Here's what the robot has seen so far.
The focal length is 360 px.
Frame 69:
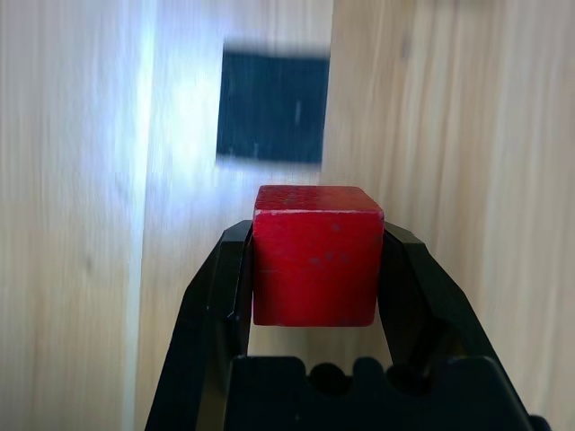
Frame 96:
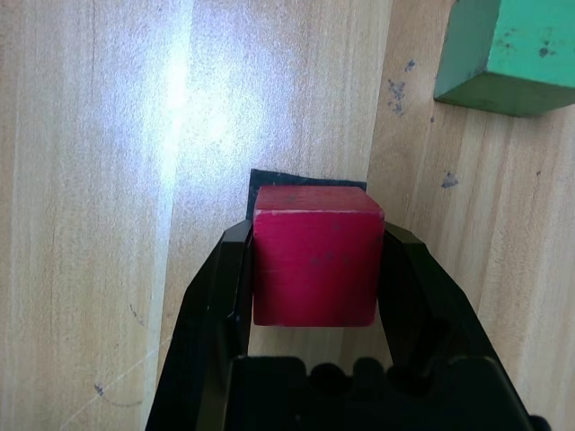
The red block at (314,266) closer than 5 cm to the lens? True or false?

false

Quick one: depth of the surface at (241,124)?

13.3 cm

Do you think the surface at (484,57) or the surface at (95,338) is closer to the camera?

the surface at (484,57)

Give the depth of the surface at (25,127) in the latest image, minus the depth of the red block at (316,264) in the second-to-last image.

2.8 cm

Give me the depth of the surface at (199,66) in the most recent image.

13.1 cm

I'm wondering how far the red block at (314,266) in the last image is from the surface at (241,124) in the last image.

6.2 cm

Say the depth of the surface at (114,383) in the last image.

14.4 cm

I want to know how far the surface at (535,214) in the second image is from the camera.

13.4 cm

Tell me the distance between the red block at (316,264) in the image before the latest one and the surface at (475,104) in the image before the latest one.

10.0 cm

